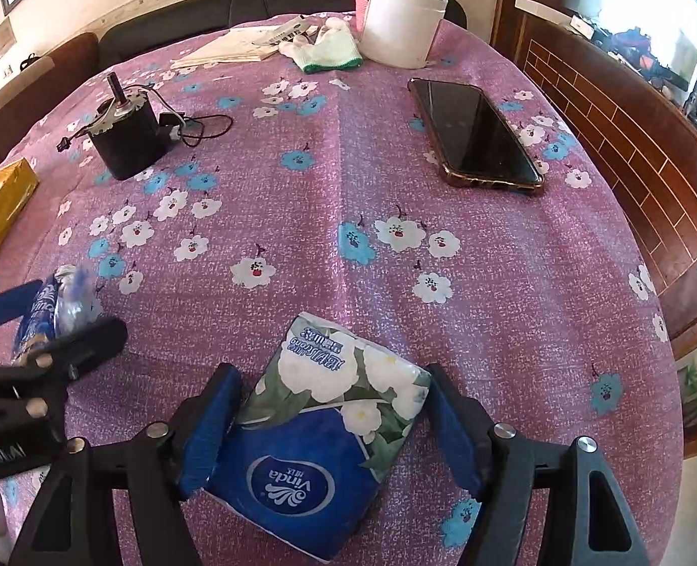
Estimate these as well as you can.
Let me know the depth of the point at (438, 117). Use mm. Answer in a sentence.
The point at (438, 117) appears at a camera distance of 215 millimeters.

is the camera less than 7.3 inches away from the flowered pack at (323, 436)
Yes

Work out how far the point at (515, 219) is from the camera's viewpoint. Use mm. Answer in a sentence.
The camera is separated from the point at (515, 219) by 168 millimeters.

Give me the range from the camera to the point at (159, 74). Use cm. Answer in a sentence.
The distance from the camera to the point at (159, 74) is 34.0 centimeters.

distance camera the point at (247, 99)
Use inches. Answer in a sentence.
The camera sees the point at (247, 99) at a depth of 9.6 inches.

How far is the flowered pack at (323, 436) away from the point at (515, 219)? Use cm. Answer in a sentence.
Taking depth into account, the flowered pack at (323, 436) and the point at (515, 219) are 16.2 centimeters apart.

